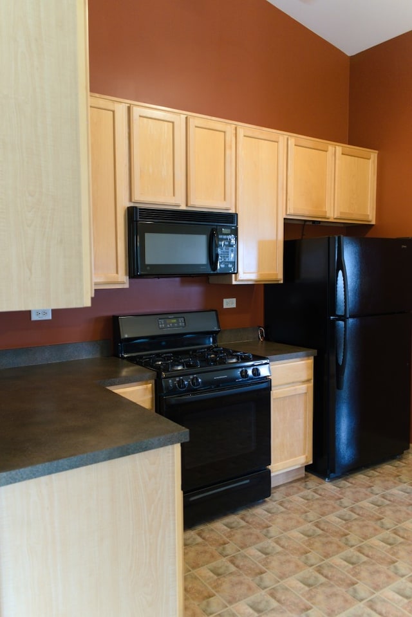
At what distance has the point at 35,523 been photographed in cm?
128

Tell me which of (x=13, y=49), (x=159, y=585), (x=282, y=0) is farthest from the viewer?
(x=282, y=0)

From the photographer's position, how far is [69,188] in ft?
3.94

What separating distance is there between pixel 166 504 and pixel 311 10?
3.52 meters

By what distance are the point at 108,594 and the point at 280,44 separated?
3638mm

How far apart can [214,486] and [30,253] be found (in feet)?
6.34

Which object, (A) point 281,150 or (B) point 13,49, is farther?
(A) point 281,150

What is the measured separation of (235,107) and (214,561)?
2871 mm

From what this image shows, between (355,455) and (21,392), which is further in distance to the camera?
(355,455)

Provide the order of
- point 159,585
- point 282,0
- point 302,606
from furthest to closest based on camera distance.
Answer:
point 282,0 > point 302,606 > point 159,585

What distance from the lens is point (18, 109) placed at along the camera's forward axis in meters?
1.12

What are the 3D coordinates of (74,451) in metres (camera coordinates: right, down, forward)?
(-0.37, 0.40, 1.34)

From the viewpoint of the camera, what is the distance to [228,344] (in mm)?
3406

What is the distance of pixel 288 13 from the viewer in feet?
11.6

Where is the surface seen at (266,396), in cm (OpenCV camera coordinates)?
(36, 53, 285)

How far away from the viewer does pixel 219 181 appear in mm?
2961

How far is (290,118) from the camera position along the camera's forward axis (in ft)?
12.0

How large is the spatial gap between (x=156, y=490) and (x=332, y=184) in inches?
108

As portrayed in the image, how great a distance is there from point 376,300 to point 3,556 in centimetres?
267

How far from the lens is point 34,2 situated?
1127 mm

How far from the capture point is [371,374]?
3.23 metres

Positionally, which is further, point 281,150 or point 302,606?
point 281,150

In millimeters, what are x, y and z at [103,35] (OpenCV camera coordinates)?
(-601, -1607, 2803)
